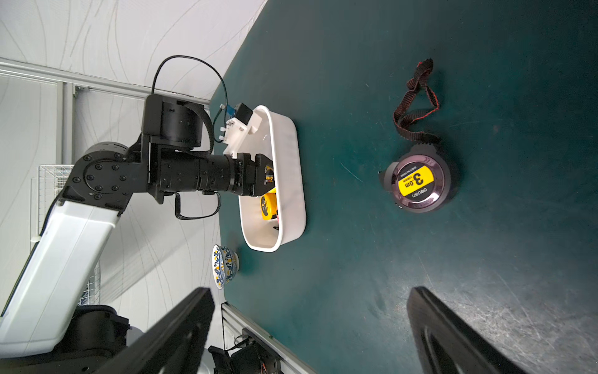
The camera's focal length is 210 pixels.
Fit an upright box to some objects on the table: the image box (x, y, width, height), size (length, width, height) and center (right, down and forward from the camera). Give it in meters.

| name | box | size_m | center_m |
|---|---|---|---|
| black tape measure | [380, 59, 76, 154] | [0.137, 0.060, 0.037] | [0.120, -0.046, 0.217] |

